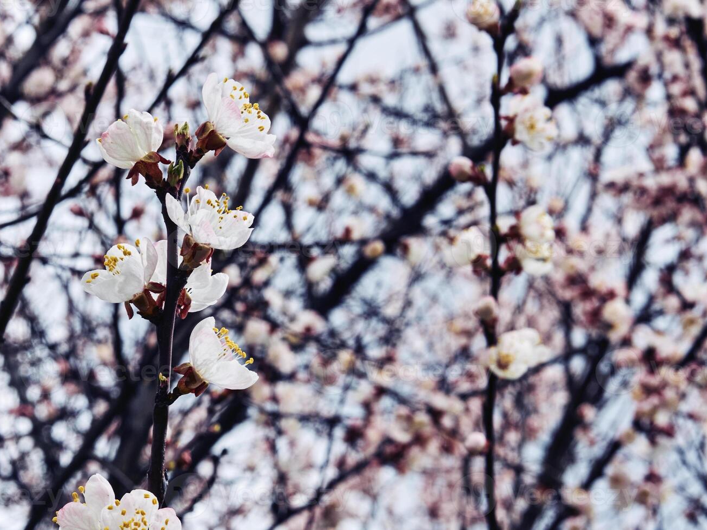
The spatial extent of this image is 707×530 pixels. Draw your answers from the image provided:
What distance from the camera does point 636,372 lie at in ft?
16.1

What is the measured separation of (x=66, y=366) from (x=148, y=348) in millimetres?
1588

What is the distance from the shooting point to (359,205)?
5.63 m

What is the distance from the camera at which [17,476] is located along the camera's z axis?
3314 mm

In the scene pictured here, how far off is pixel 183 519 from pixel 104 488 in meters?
0.82

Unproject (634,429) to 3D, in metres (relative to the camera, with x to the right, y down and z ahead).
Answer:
(1.84, 1.08, 4.44)

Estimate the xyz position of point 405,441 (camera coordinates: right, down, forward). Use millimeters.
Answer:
(334, 1123, 4330)

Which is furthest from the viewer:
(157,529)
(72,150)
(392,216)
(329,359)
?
(392,216)

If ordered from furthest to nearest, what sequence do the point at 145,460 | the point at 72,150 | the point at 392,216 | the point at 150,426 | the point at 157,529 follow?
the point at 392,216, the point at 145,460, the point at 150,426, the point at 72,150, the point at 157,529

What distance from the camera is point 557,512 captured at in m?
4.37

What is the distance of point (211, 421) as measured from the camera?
2.46m

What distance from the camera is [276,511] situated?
9.30 feet

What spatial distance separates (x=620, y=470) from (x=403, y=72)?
380 centimetres

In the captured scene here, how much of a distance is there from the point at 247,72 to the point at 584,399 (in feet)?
12.7

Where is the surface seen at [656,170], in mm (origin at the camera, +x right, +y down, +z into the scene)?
(2582, -809, 5759)

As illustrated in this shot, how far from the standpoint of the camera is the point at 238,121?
49.9 inches

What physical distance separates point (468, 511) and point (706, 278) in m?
2.75

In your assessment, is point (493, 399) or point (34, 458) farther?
point (34, 458)

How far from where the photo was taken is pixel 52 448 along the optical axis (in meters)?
3.70

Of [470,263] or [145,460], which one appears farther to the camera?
[145,460]

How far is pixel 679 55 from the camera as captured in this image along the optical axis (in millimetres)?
5627

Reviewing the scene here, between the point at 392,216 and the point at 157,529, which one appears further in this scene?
the point at 392,216

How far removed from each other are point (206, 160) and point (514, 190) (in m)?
2.83
